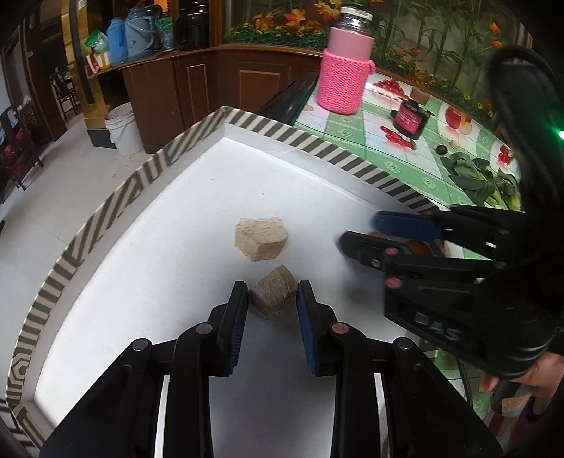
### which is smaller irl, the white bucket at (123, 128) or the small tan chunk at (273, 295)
the small tan chunk

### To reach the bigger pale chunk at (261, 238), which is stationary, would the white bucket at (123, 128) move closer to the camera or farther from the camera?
closer

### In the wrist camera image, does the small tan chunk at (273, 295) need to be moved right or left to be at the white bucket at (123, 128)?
left

